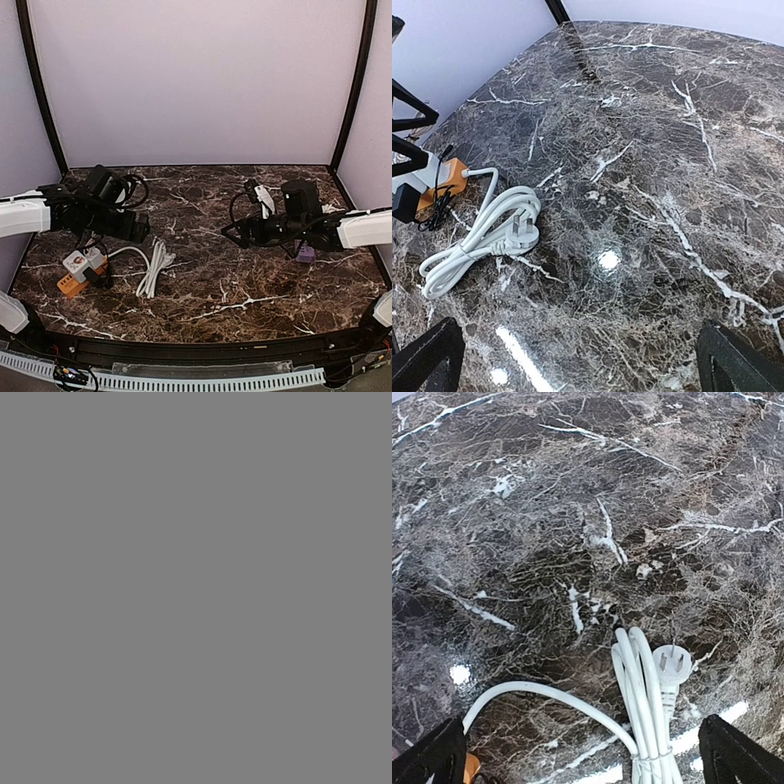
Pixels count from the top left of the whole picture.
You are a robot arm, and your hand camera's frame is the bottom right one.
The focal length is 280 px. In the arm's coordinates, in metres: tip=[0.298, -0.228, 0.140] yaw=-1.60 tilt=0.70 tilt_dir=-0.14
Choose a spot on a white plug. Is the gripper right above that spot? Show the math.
White plug: at (672, 666)
Going straight down, the gripper lands at: (572, 702)
Error right in the image ≈ 0.080 m
Error up in the image ≈ 0.024 m
Image right, in the arm's axes = (cos(yaw), sin(yaw)) = (cos(-1.60), sin(-1.60)) = (-0.029, -1.000)
Image up, in the arm's axes = (-sin(yaw), cos(yaw)) = (1.000, -0.029)
Move = error right × image right + error up × image up = 0.080 × (-0.029, -1.000) + 0.024 × (1.000, -0.029) = (0.022, -0.081) m
Goal = tip + move = (0.298, -0.228) + (0.022, -0.081) = (0.320, -0.309) m
Distance to move = √(0.022² + (-0.081)²) = 0.084 m
Lined up (within 0.02 m)? 0.084 ≥ 0.02, so no
